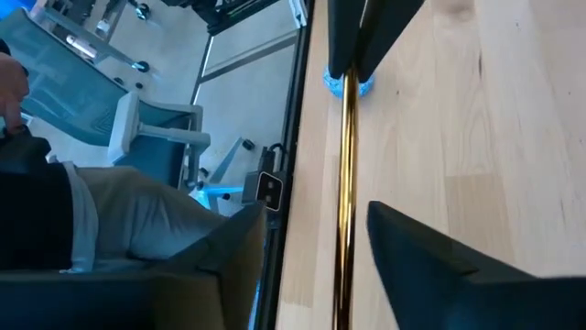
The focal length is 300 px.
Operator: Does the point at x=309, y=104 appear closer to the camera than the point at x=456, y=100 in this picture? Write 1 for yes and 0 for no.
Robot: 0
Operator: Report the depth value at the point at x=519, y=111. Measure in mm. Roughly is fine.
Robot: 279 mm.
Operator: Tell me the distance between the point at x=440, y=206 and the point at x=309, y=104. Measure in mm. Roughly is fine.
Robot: 235 mm.
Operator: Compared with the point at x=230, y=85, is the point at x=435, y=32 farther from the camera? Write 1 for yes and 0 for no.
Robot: 0
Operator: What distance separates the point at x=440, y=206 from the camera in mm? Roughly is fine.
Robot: 288 mm.
